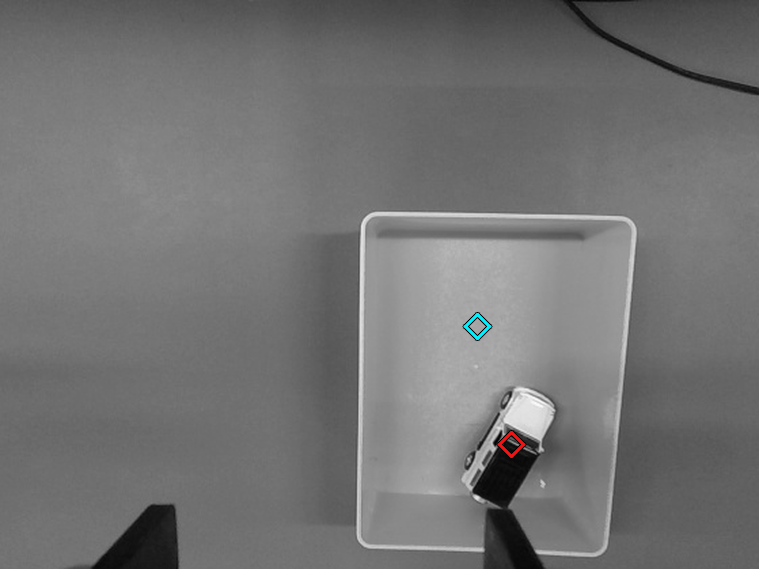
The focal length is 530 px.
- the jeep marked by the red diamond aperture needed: 2.3 inches
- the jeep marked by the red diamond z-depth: 20.7 inches
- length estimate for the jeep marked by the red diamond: 5.0 inches
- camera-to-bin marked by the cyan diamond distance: 22.5 inches
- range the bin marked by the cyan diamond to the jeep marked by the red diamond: 5.1 inches
